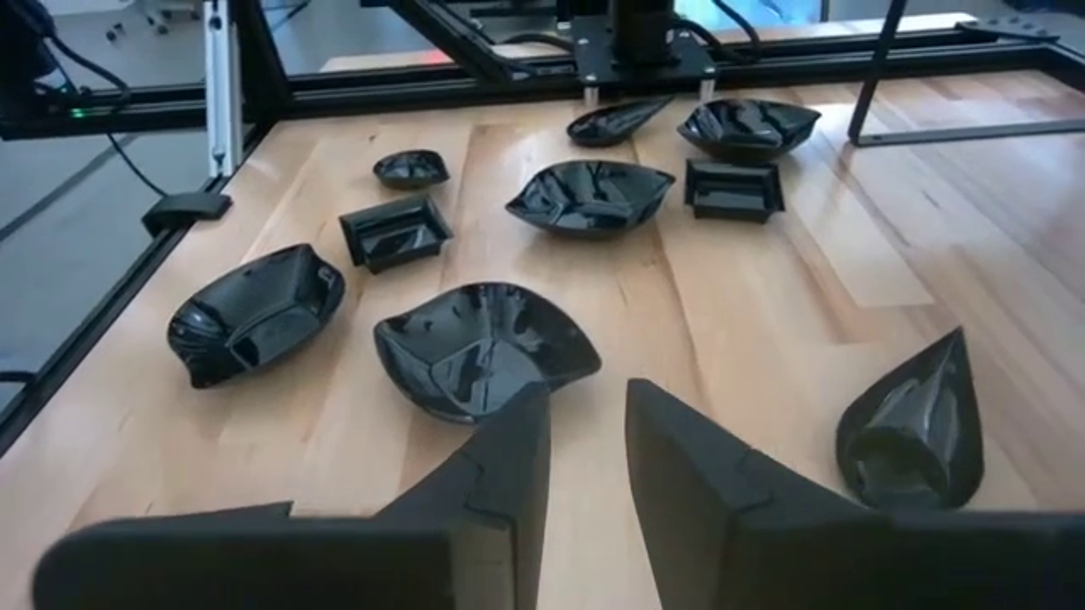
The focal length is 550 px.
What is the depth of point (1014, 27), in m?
0.526
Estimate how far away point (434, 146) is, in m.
0.471
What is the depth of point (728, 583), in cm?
6.4
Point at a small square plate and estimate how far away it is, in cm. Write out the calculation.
Pixel: (397, 231)
Opposite edges: (349, 247), (443, 219)
Apparent size = sqrt((443 - 349)**2 + (247 - 219)**2) = 98 px
True size ~ 6.2 cm
Depth = focal length * true size / apparent size = 550 * 6.2 / 98 = 34.8 cm
